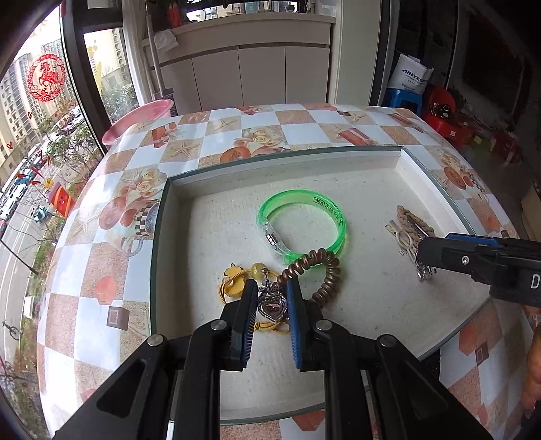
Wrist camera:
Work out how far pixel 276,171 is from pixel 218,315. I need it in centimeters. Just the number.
15.3
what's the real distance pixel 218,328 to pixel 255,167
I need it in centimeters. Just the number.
16.8
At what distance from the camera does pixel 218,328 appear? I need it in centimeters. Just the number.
7.7
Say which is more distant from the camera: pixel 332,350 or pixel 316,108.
pixel 316,108
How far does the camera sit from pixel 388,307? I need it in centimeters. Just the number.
13.9
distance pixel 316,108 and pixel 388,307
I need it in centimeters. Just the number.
38.3
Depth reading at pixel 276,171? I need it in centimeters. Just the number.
21.6
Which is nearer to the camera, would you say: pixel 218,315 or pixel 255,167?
pixel 218,315
